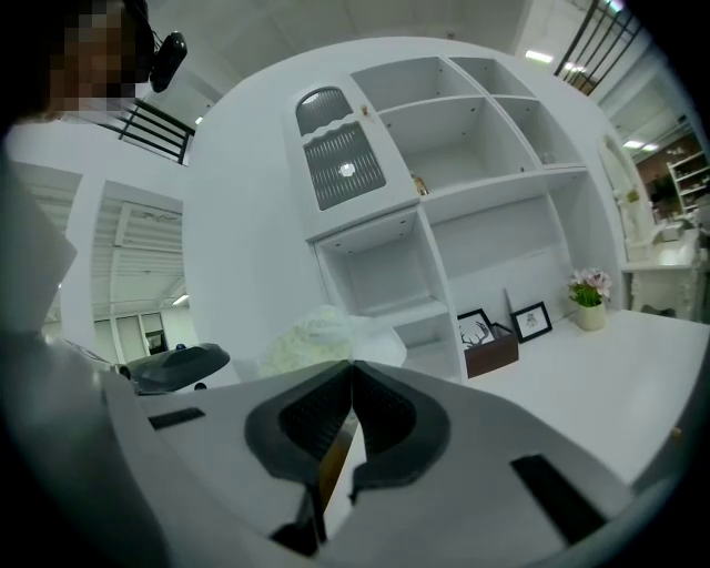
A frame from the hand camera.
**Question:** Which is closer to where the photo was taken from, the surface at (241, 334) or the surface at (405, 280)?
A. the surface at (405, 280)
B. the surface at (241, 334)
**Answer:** A

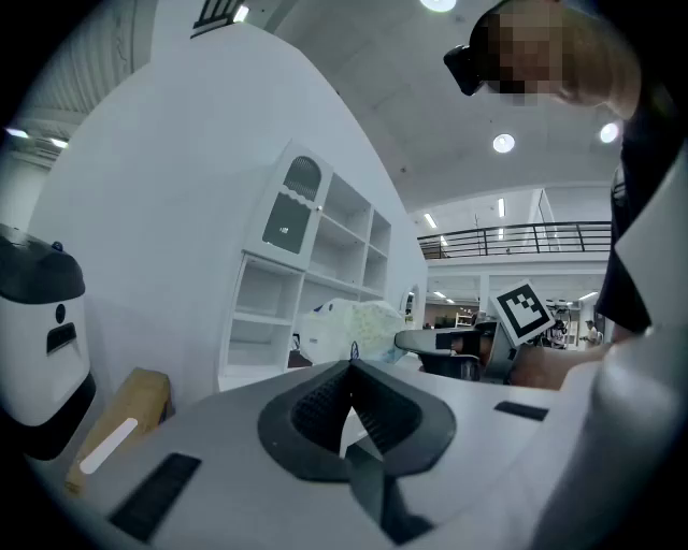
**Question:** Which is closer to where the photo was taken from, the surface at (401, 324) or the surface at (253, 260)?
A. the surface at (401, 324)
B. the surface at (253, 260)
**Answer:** A

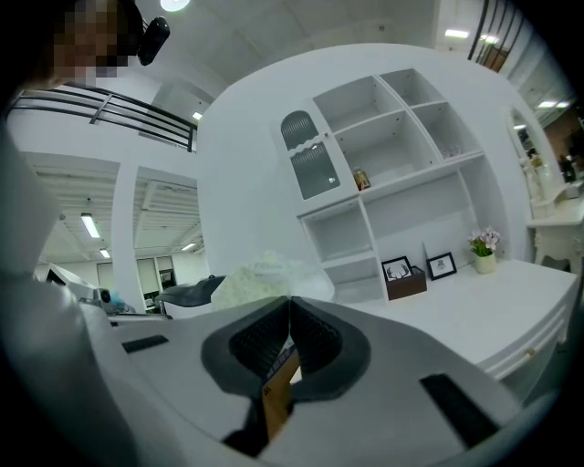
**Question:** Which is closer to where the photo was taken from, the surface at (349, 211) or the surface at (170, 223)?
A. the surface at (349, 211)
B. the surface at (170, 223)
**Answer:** A

